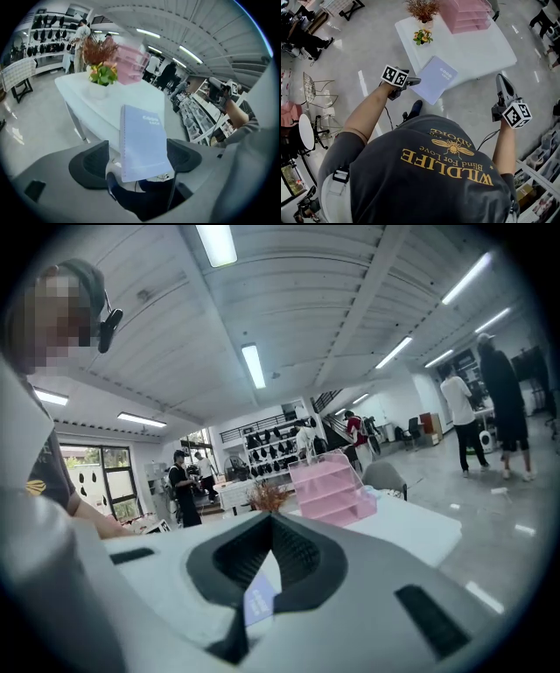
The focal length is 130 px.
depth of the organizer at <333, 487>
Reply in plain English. Its depth is about 0.458 metres.
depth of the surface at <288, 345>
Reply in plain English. Its depth is about 1.937 metres.
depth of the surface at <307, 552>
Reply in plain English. Its depth is about 0.066 metres.
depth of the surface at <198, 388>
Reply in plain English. Its depth is about 2.344 metres.
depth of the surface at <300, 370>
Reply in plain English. Its depth is about 2.830 metres.
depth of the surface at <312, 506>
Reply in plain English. Its depth is about 0.462 metres.
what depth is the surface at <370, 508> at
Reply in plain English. 0.441 metres.
